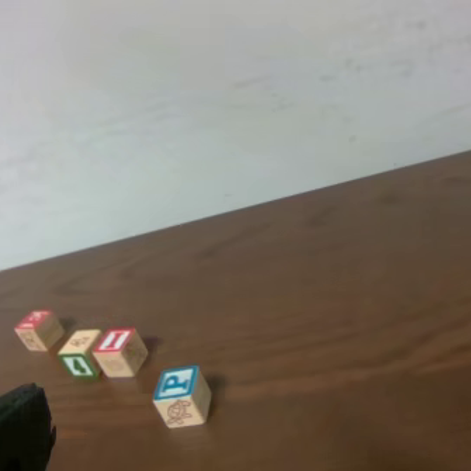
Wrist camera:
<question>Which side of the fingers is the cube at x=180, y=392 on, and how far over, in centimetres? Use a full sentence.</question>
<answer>In the left-right direction, the cube at x=180, y=392 is displaced from the claw by 6.1 centimetres to the left.</answer>
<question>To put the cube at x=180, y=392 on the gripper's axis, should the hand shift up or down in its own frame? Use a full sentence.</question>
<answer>In the gripper's own frame, pointing straight at the cube at x=180, y=392 requires the gripper to move down.</answer>
